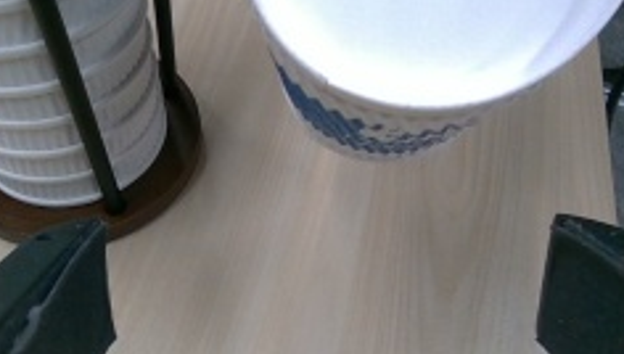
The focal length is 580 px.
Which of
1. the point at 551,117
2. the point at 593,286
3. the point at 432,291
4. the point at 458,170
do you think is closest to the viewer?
the point at 593,286

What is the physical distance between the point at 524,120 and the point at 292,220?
131 mm

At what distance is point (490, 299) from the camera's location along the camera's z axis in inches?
8.95

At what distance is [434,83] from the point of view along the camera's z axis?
0.094 meters

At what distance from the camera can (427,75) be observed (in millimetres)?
94

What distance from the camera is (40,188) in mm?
207

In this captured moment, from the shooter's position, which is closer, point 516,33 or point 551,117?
point 516,33

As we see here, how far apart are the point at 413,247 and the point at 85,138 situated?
13.5cm

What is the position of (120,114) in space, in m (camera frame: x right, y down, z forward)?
(-0.068, -0.022, 0.200)

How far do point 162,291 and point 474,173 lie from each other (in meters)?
0.148

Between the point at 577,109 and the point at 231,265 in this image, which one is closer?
the point at 231,265

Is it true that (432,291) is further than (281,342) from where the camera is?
Yes

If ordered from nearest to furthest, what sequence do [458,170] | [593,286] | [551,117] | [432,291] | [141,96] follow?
[593,286], [141,96], [432,291], [458,170], [551,117]

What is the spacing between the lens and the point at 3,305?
6.6 cm

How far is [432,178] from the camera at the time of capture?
0.859ft

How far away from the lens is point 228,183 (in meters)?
0.247

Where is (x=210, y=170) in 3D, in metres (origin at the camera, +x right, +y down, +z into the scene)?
(-0.045, -0.003, 0.250)

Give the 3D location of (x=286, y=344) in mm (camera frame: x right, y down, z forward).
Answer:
(-9, 61, 206)

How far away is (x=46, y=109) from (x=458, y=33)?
0.136 metres

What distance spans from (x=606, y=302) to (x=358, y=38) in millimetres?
55

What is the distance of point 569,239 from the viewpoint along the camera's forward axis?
0.094m

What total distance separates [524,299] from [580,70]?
149mm

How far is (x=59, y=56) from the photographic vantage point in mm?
155
